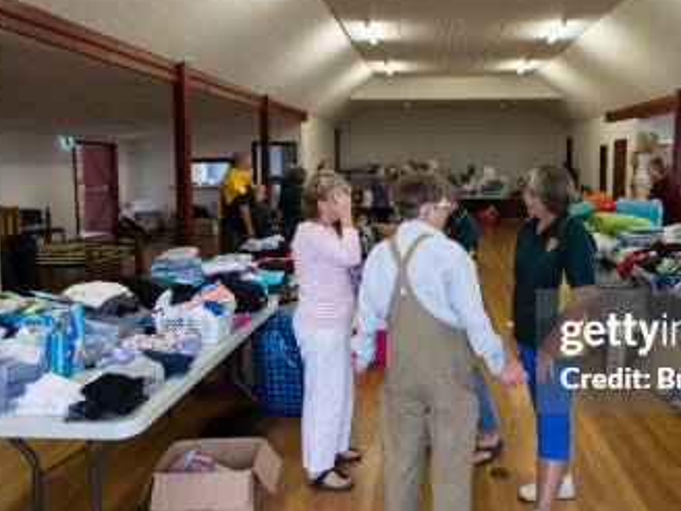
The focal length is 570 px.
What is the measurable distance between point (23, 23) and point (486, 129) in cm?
1244

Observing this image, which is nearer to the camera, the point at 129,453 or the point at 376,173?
the point at 129,453

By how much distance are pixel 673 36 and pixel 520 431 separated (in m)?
5.46

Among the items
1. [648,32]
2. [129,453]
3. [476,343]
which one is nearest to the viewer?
[476,343]

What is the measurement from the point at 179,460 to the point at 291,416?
1.00 m

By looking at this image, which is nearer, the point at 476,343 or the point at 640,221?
the point at 476,343

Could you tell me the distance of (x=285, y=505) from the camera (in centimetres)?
270

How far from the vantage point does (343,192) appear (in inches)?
101

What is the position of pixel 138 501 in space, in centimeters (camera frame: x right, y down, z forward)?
(-88, 109, 282)

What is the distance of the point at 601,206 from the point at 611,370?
275 cm

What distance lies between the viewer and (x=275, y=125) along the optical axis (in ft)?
39.0

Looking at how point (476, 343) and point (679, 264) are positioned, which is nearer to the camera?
point (476, 343)

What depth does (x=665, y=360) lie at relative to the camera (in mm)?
3801

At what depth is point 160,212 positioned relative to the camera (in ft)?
46.4

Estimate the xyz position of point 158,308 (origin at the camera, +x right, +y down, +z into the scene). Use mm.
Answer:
(-806, 229, 2776)

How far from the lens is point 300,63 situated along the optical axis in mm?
8668

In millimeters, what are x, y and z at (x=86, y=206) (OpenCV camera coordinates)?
(-5662, -1181, 13866)

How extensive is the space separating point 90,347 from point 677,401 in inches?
131

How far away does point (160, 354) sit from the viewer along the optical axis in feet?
7.87

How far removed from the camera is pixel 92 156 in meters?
13.8

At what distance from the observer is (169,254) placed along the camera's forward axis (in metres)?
3.80

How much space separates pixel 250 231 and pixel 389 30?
4170mm

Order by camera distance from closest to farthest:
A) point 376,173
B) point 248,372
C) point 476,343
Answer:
point 476,343
point 248,372
point 376,173
